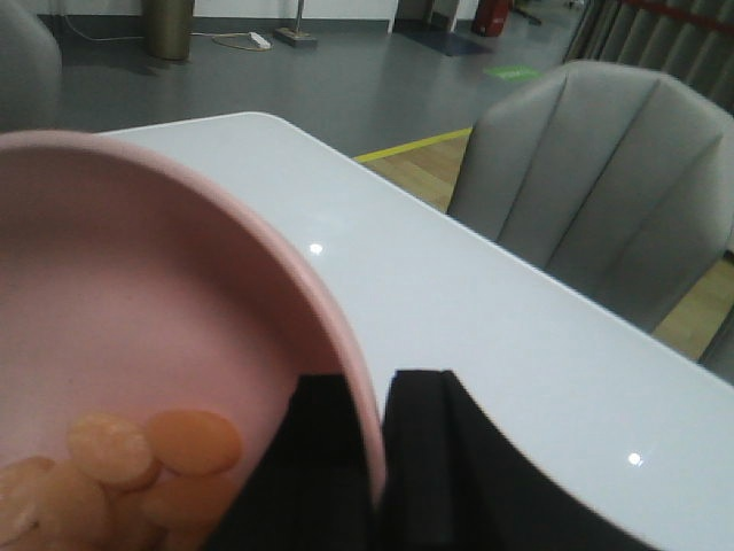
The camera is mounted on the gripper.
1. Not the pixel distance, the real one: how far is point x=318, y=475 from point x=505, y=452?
28 millimetres
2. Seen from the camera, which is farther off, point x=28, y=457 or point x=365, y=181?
point x=365, y=181
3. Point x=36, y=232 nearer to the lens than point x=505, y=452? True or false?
false
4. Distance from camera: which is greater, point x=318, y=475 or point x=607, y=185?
point x=607, y=185
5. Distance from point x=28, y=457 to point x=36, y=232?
66 millimetres
